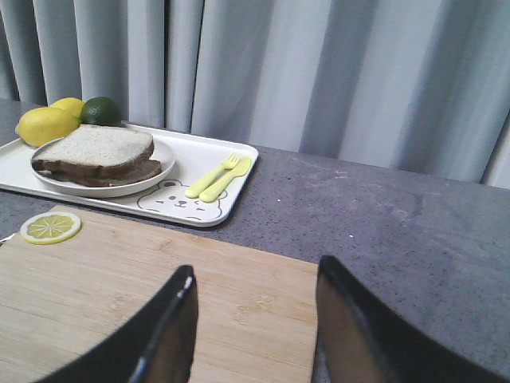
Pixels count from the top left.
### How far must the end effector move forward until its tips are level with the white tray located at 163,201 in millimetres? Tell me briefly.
395 mm ahead.

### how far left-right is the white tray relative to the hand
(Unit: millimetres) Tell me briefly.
Roughly 127 mm left.

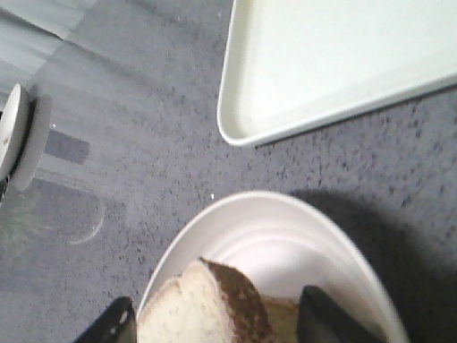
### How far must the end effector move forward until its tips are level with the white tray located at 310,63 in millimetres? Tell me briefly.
159 mm ahead.

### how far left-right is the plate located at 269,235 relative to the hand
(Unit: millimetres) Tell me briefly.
Roughly 25 mm right.

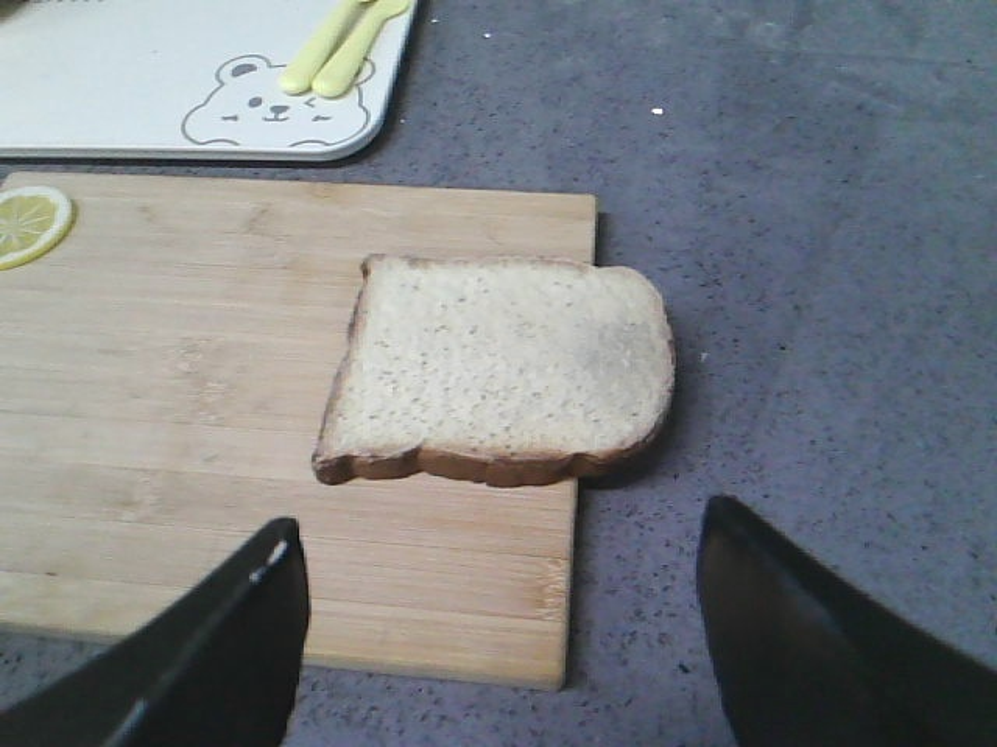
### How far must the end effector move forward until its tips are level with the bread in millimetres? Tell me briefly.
192 mm ahead.

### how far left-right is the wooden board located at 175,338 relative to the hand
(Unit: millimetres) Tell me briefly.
Roughly 151 mm left.

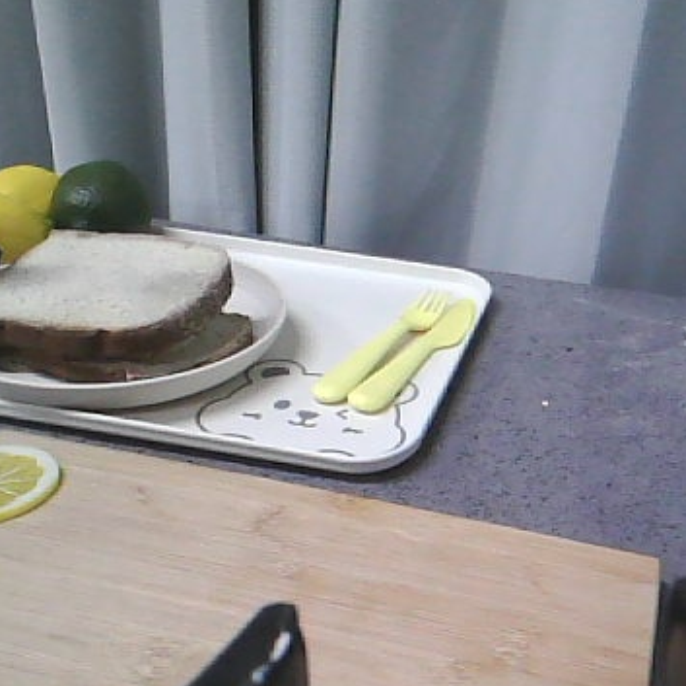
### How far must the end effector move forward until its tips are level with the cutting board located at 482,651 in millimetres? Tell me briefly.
210 mm ahead.

